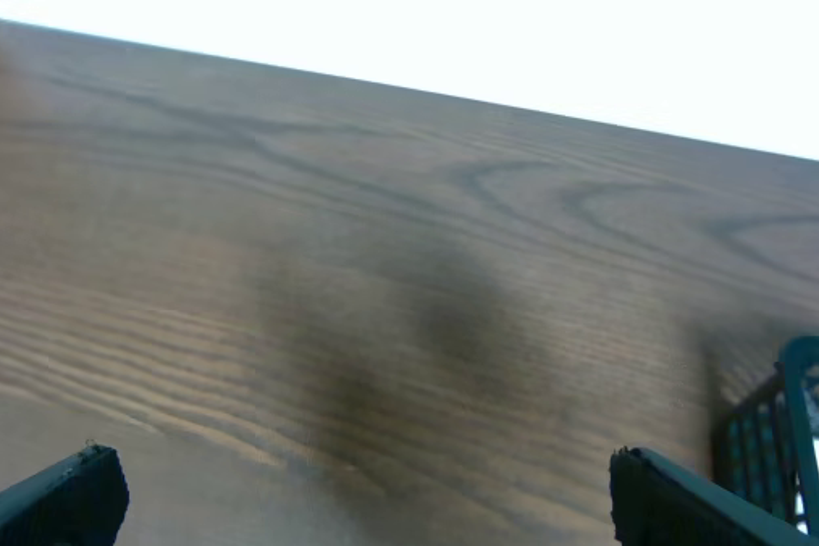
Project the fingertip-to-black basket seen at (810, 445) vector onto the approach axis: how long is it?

11.1 cm

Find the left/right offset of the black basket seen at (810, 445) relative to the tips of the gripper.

right: 20.3 cm

